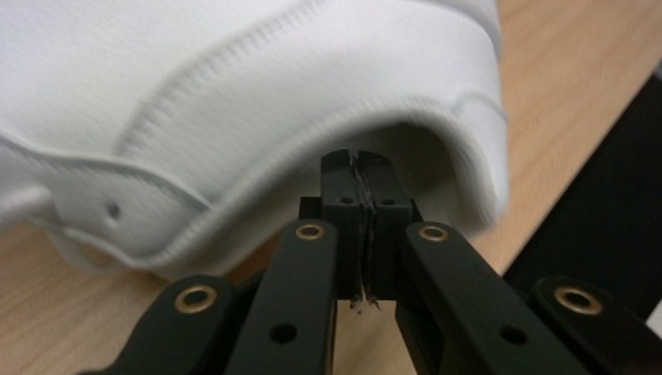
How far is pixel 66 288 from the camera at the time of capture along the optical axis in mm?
121

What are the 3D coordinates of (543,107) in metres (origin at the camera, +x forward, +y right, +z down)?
(0.197, 0.122, -0.046)

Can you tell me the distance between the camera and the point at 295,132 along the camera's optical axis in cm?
8.3

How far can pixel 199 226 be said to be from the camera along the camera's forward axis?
0.282 feet

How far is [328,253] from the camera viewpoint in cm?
7.0

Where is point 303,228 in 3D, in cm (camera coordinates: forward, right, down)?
(7.9, -0.6, 0.9)

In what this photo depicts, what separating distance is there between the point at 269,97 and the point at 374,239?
43mm

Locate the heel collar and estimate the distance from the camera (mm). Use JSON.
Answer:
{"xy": [334, 127], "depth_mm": 77}

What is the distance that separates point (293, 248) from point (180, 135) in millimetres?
37

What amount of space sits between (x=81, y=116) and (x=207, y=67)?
0.097 ft

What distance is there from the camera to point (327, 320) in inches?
2.11

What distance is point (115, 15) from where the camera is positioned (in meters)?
0.081

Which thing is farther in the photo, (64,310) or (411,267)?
(64,310)

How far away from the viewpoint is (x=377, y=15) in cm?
9.4

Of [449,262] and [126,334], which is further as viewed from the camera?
[126,334]

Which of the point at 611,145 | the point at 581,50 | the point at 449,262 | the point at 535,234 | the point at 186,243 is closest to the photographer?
the point at 449,262

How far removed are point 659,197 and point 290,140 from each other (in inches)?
8.03

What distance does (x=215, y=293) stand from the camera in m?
0.061
